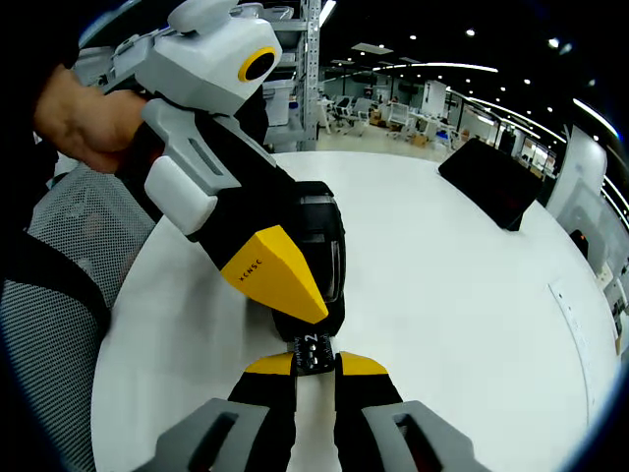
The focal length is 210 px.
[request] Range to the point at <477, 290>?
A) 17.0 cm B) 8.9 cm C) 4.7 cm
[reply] A
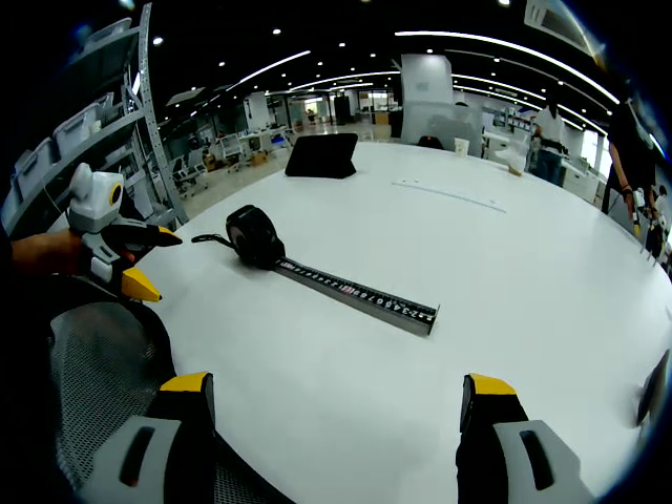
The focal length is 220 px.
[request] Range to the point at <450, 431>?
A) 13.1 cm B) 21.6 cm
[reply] A
